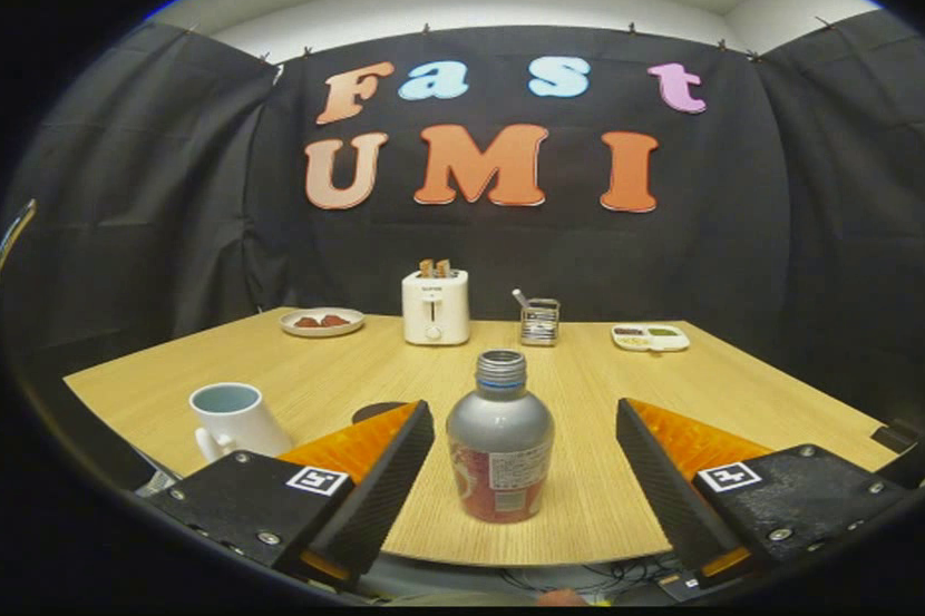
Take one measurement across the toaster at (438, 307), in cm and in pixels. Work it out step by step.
Real size ≈ 13.9 cm
Edges: (402, 309), (468, 306)
Size in pixels = √((468 − 402)² + (309 − 306)²) = 66 px
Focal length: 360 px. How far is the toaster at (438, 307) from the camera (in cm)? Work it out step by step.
Distance from the camera = focal length × real size / size in pixels = 360 × 13.9 / 66 = 75.8 cm
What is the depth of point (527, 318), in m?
0.733
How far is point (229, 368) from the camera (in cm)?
47.3
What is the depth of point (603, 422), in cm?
41.3
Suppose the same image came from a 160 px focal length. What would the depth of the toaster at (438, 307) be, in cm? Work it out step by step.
Distance from the camera = focal length × real size / size in pixels = 160 × 13.9 / 66 = 33.7 cm
